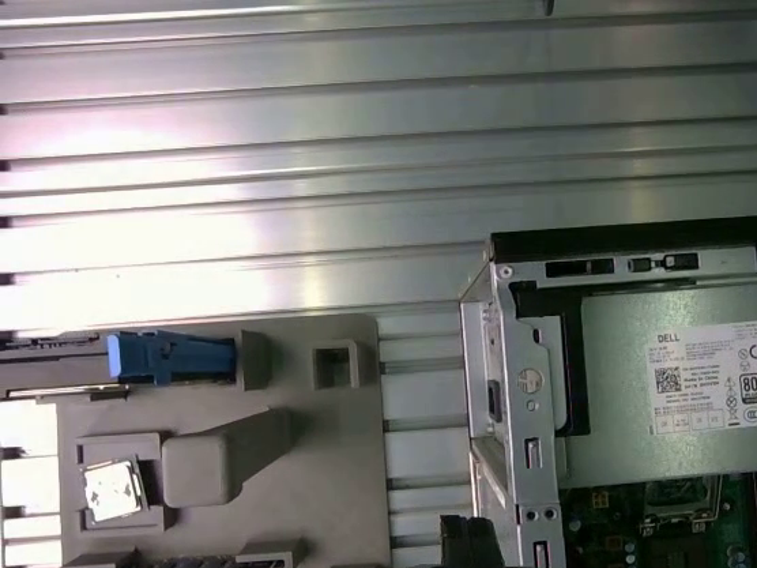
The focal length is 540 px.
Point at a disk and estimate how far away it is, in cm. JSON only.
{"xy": [170, 357], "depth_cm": 24.6}
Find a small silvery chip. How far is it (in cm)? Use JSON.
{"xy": [109, 491], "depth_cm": 34.4}
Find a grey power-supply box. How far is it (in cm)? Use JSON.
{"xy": [722, 380], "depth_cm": 21.7}
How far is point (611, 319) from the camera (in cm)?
21.6
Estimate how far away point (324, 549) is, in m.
0.360
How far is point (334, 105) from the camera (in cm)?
37.8
